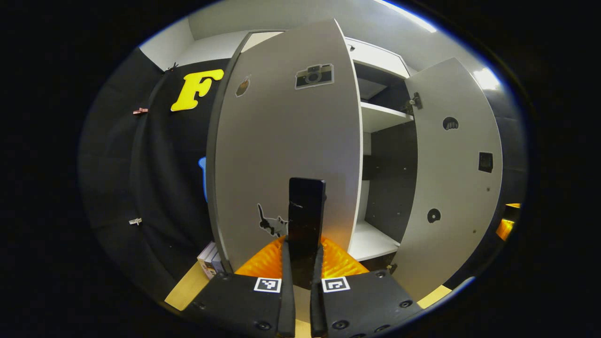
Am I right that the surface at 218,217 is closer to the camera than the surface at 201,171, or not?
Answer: Yep
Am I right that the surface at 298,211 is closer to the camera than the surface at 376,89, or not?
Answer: Yep
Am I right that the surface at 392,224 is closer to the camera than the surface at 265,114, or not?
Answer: Nope
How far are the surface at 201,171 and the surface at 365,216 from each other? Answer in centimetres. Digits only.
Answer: 82.0
